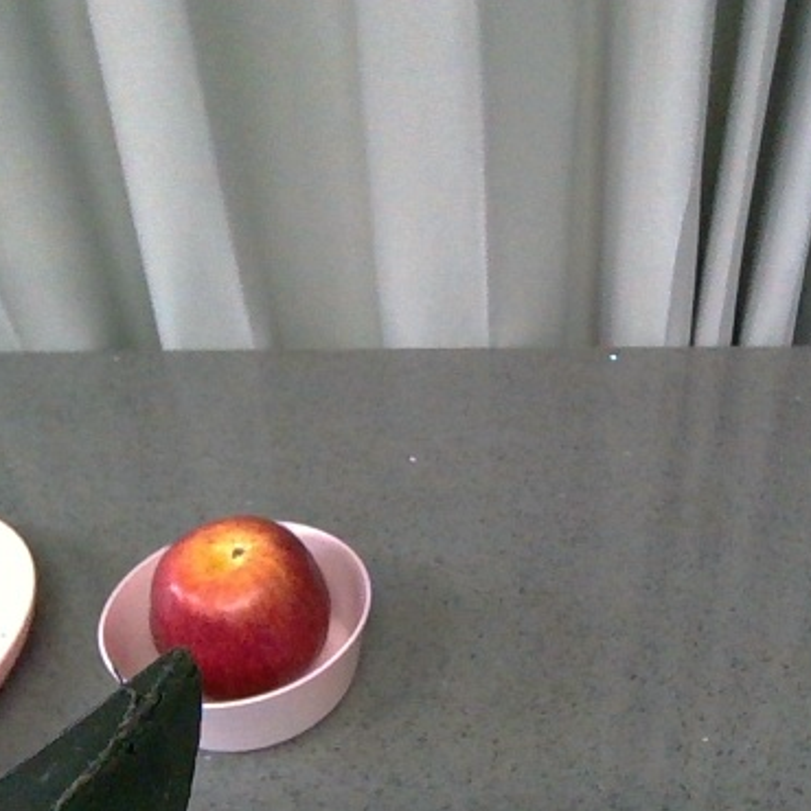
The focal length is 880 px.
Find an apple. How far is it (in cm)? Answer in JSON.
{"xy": [237, 597], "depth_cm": 35.5}
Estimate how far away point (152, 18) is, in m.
0.572
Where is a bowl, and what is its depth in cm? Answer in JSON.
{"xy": [261, 720], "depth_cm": 35.4}
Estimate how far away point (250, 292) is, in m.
0.701
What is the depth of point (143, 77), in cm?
59.5
